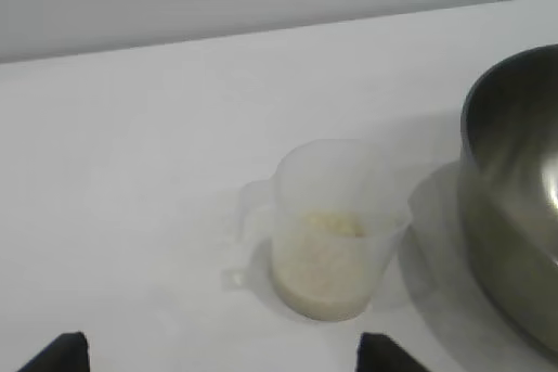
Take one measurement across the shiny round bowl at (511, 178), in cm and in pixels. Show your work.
Physical span ~ 14.6 cm
Edges: (510, 58), (510, 317)
Span in pixels = 317 - 58 = 259 px
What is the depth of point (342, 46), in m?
0.497
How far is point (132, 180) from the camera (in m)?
0.377
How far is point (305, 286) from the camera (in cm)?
29.0
